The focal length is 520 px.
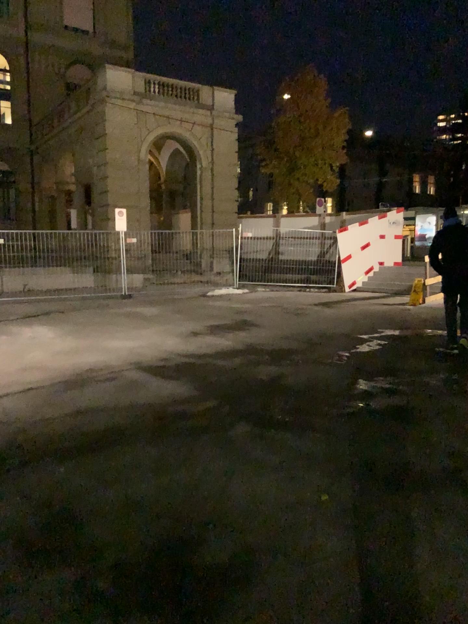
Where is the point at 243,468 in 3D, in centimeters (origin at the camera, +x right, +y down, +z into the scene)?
(7, 103, 328)

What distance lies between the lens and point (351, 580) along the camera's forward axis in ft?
7.20

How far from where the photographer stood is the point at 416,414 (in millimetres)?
4152

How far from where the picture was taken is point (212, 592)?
84.6 inches

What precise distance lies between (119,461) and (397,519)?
178 cm

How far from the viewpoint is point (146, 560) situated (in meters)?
2.35

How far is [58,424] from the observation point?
165 inches

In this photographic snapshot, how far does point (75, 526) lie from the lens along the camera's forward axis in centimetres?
264

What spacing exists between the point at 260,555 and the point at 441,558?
0.80 metres

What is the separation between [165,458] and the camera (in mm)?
3467

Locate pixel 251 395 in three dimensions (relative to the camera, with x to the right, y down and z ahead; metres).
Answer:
(0.17, 0.83, 4.81)

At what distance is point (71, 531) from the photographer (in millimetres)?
2594

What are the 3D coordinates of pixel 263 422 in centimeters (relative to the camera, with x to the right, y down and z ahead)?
(24, 93, 413)

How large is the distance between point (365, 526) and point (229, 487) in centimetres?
81

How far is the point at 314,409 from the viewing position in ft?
14.4
